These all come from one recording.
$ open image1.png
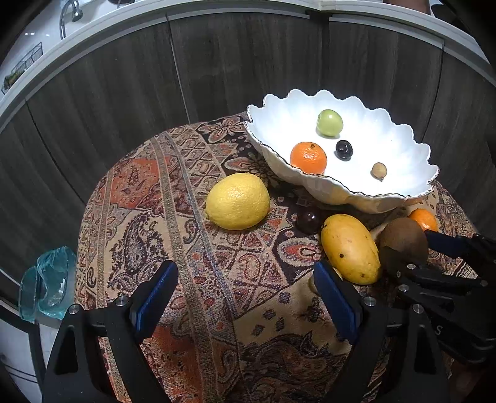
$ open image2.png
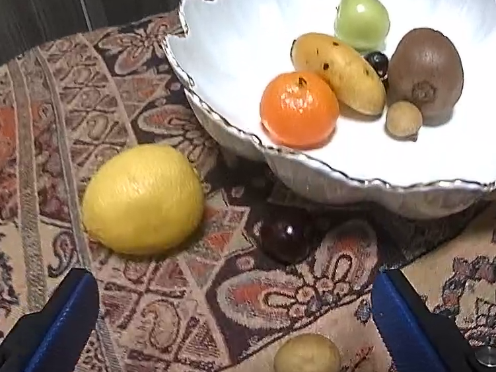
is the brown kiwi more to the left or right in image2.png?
right
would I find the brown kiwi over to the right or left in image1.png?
right
